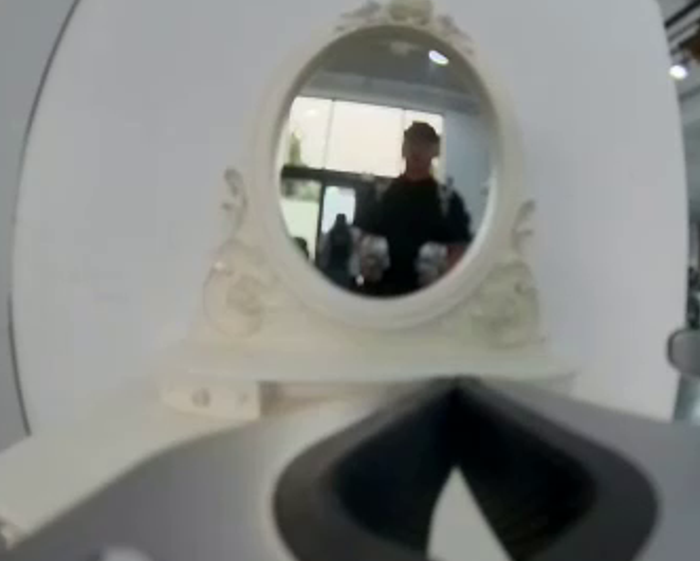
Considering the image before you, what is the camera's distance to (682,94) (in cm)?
158.8

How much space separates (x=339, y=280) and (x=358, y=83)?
0.404m

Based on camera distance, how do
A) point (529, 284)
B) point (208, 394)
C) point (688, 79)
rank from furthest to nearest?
1. point (688, 79)
2. point (529, 284)
3. point (208, 394)

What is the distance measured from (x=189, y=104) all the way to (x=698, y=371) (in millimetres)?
810

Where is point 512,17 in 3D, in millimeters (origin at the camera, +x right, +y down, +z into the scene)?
(355, -630, 533)

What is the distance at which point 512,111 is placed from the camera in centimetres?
53.8

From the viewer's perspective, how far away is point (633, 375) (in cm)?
61.8

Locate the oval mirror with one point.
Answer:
[390, 159]

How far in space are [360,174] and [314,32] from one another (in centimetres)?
31.9

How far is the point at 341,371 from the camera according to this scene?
1.725 feet

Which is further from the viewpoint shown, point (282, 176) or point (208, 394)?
point (282, 176)

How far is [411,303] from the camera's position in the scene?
0.595 m

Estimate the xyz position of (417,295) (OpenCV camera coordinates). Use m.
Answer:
(0.126, 0.030, 0.604)

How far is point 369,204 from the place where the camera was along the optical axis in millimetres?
616

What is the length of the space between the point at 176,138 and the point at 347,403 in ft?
1.958

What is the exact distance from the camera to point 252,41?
56.6 centimetres

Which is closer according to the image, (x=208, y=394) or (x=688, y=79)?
(x=208, y=394)

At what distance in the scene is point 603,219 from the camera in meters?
0.578
